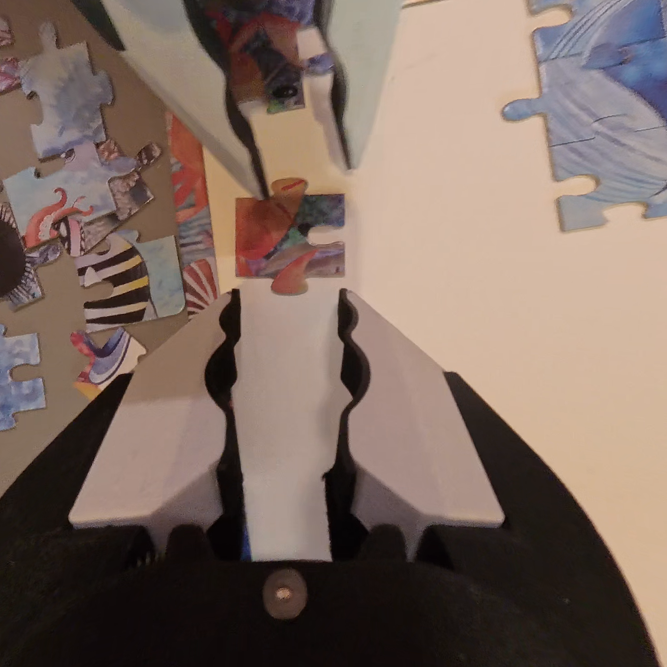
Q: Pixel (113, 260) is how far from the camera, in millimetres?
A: 159mm.
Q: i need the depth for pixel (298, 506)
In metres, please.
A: 0.159m.
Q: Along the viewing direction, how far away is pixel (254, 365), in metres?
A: 0.160m.
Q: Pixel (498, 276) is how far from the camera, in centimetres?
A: 16.2cm.
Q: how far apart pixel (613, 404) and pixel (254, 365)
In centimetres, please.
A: 14.2cm.
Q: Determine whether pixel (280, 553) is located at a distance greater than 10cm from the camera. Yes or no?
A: Yes.
